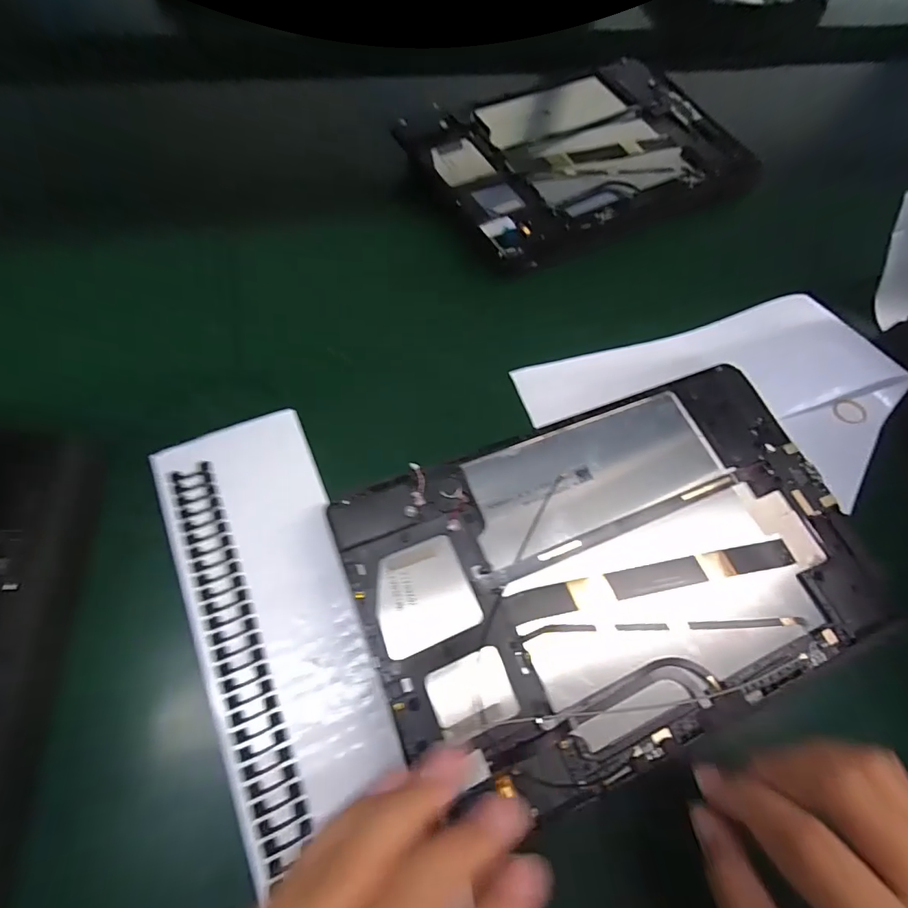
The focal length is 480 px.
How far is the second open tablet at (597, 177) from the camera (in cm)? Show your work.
Endpoints: (393, 127), (758, 170)
Physical size ≈ 27.4 cm
Size in the image = sqrt((758 - 393)^2 + (170 - 127)^2) = 368 px
Distance = focal length * physical size / size in the image = 480 * 27.4 / 368 = 35.7 cm
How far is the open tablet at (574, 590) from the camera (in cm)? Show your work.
Endpoints: (380, 683), (849, 526)
Physical size ≈ 23.1 cm
Size in the image = sqrt((849 - 380)^2 + (683 - 526)^2) = 495 px
Distance = focal length * physical size / size in the image = 480 * 23.1 / 495 = 22.4 cm
